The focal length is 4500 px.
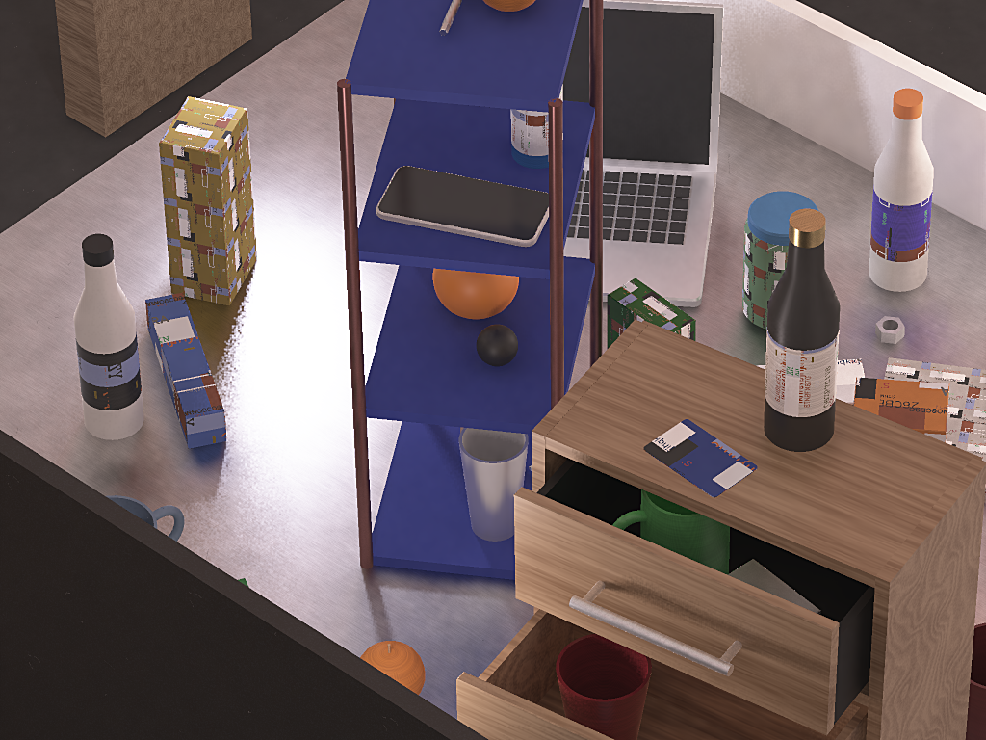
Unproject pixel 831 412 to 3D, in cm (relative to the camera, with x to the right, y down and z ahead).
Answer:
(28.6, 3.6, 380.7)

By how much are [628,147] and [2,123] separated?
52.55 inches

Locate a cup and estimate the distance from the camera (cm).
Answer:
(604, 685), 395.3 cm

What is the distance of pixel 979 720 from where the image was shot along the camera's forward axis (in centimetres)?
412.4

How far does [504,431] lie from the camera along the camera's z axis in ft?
13.788

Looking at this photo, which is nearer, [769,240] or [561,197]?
[561,197]

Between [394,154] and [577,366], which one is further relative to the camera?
[577,366]

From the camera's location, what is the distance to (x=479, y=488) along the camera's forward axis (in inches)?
169.39

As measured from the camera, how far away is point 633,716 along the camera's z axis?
3.896 metres

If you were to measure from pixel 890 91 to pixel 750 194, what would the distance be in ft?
0.613

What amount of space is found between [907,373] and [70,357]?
0.849m

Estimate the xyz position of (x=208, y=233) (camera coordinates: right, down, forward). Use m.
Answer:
(-0.290, -0.139, 4.578)

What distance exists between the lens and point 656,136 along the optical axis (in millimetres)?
4754

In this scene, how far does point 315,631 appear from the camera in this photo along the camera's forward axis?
3.693 meters

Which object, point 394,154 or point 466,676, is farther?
point 394,154

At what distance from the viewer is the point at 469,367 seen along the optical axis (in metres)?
4.253

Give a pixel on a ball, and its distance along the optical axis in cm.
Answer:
(497, 345), 422.6 cm

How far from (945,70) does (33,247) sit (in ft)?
5.319

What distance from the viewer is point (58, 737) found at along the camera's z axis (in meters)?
4.065
